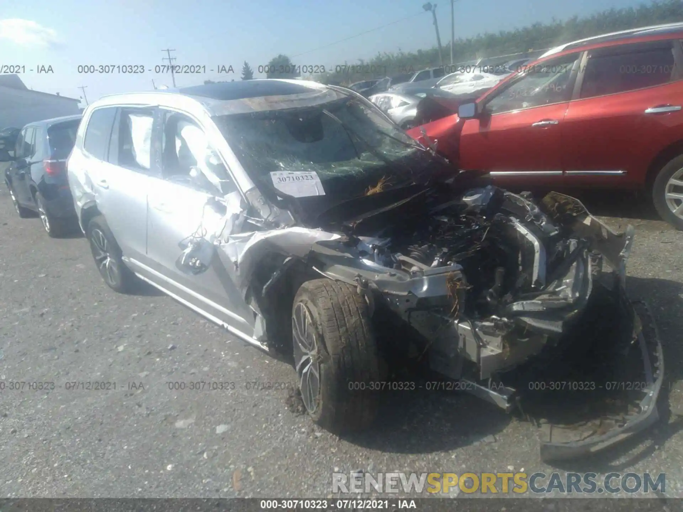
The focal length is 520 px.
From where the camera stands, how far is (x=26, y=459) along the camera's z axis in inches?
120

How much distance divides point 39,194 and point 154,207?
15.7 feet

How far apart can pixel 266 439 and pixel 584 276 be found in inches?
76.9

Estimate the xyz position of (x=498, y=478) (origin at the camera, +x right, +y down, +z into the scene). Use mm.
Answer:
(762, 1078, 2518)

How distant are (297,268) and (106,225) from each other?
254cm

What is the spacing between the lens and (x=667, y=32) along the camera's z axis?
4.98 m

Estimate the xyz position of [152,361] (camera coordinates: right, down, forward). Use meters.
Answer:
(-1.44, 0.81, 3.97)

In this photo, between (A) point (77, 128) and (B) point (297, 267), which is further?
(A) point (77, 128)

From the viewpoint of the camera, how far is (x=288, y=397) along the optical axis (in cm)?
328

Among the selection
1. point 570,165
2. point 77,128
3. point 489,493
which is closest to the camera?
point 489,493

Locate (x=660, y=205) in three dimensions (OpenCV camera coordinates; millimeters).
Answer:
(3039, -479, 4953)

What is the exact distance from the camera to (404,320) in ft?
8.84

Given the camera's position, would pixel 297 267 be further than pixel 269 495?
Yes

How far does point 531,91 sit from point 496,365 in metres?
4.23

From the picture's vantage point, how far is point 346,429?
2783 mm

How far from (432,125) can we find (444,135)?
1.18 ft

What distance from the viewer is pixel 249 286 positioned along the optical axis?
3029 millimetres

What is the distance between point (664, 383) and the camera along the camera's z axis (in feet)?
9.62

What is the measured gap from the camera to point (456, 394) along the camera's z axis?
3.13 meters

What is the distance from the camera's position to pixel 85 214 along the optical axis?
5105 mm

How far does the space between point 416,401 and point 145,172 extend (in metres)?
2.68

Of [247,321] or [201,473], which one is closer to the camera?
[201,473]

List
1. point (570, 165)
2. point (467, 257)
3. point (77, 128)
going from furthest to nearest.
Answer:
point (77, 128) → point (570, 165) → point (467, 257)
